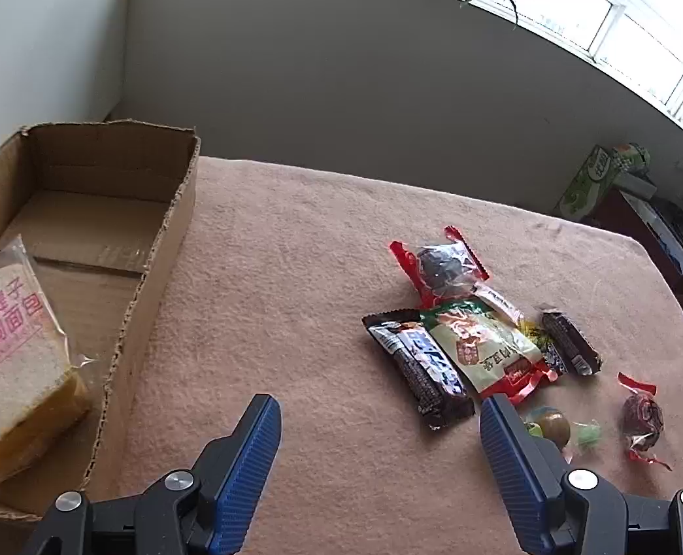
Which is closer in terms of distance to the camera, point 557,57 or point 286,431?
point 286,431

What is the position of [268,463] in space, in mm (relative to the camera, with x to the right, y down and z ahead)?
(-21, 51, 102)

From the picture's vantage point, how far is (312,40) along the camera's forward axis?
65.5 cm

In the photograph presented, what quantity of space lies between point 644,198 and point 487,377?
986 mm

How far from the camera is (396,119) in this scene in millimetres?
796

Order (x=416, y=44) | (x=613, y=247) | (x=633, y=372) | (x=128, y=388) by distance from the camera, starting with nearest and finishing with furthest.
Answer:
(x=128, y=388)
(x=633, y=372)
(x=613, y=247)
(x=416, y=44)

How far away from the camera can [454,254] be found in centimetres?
29.1

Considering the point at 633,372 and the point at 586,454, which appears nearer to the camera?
the point at 586,454

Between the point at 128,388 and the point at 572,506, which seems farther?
the point at 128,388

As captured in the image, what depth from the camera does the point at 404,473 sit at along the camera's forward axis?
0.197 meters

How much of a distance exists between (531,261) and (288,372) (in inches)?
10.73

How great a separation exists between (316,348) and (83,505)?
0.187 metres

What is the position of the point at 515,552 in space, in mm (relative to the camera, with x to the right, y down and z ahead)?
(94, 154, 170)

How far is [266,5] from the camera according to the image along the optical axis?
59.4 centimetres

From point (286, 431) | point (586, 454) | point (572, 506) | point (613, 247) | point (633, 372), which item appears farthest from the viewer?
point (613, 247)

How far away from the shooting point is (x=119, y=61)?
1.957 feet

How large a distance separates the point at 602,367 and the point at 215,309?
31.7 centimetres

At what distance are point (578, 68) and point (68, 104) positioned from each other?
0.995m

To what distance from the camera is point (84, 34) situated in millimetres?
426

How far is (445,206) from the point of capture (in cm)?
39.5

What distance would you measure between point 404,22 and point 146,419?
75.0 cm

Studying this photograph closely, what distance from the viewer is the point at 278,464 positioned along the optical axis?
18.7cm

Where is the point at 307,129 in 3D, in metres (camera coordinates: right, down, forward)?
(-0.075, -0.307, 0.793)
